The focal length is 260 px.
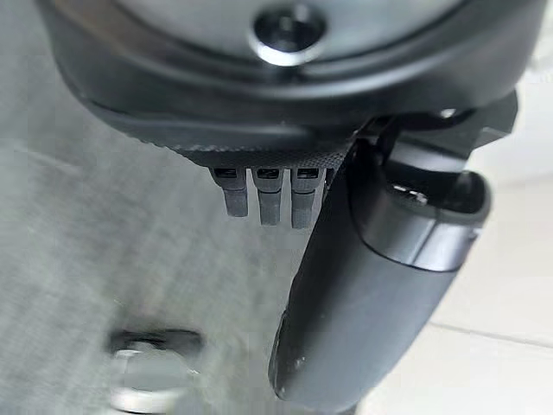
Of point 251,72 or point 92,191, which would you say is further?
point 92,191

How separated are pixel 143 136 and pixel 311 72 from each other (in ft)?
0.135

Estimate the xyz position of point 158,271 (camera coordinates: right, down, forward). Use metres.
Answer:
(-0.282, 0.116, 0.560)

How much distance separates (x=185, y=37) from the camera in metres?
0.043

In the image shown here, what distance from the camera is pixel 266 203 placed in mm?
190

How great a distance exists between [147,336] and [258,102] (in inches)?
24.74

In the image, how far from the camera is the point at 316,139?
6.1 centimetres

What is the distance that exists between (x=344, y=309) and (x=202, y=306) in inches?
23.44

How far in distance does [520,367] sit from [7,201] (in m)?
1.019

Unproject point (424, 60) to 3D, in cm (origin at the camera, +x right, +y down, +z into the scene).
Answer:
(2.1, -2.5, 4.1)

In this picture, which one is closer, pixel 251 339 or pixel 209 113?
pixel 209 113

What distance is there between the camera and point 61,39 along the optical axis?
0.146ft

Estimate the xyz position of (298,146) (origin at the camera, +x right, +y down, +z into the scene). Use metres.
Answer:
(0.002, -0.018, 0.066)

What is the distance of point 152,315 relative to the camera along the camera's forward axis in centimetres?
54.7

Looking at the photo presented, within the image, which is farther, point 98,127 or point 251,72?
point 98,127

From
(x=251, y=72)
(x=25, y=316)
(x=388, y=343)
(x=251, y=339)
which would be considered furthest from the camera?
(x=251, y=339)

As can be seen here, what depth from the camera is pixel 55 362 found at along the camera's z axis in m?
0.469

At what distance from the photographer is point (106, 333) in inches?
20.04

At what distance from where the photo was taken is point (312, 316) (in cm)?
7.0

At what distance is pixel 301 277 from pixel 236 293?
592mm

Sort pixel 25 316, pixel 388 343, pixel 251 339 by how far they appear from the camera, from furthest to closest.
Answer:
pixel 251 339 > pixel 25 316 > pixel 388 343

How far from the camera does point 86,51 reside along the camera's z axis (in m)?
0.044

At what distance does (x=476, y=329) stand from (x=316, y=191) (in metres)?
0.655
